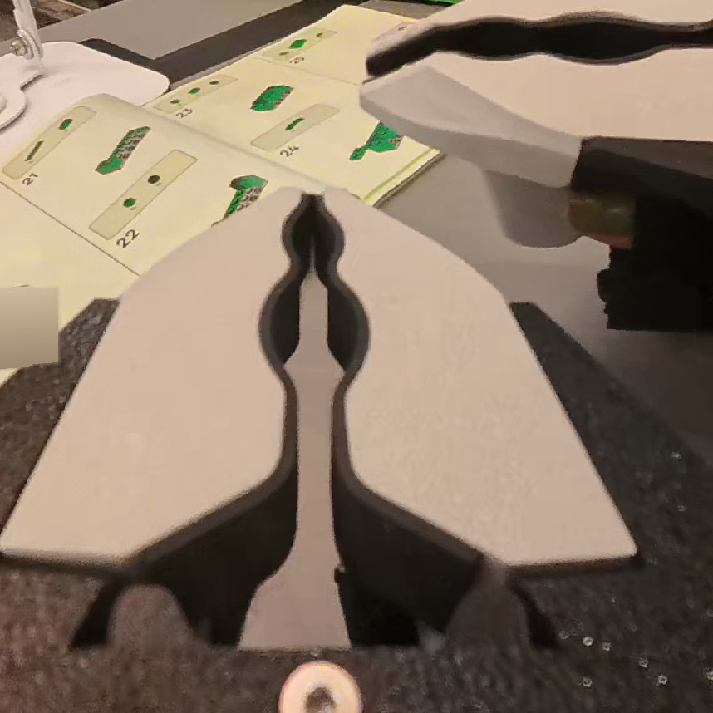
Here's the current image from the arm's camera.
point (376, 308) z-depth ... 0.096 metres
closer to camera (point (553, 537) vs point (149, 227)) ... point (553, 537)
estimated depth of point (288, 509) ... 0.076 metres
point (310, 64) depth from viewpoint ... 0.395 metres
